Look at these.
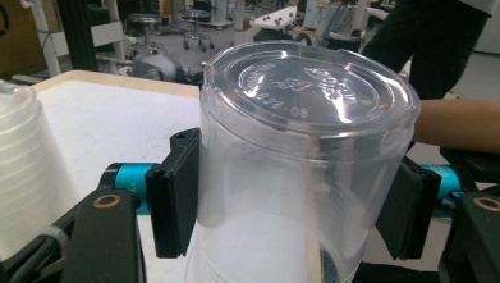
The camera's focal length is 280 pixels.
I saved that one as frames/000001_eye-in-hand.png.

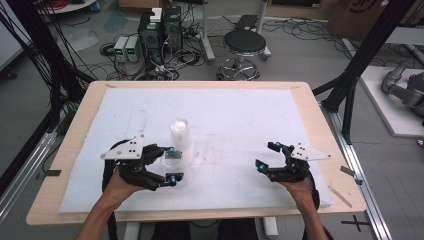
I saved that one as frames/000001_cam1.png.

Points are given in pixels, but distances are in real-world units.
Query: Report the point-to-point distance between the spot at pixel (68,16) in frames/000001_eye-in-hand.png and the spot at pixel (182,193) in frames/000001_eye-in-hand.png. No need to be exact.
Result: About 144 cm.
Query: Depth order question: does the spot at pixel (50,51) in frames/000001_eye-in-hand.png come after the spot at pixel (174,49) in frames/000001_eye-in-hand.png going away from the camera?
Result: Nope.
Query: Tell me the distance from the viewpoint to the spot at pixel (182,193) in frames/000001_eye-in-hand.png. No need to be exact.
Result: About 8 cm.
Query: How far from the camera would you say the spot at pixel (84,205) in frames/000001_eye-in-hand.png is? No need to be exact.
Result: About 7 cm.
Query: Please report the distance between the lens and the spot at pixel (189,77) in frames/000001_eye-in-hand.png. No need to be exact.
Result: About 204 cm.
